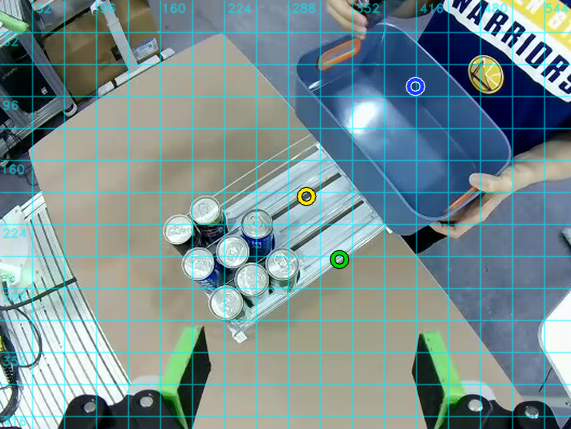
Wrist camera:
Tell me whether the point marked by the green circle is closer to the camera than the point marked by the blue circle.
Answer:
nope
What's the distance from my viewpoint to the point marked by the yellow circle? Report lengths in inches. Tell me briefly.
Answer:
Approximately 31in.
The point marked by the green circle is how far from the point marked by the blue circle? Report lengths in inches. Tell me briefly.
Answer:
14in
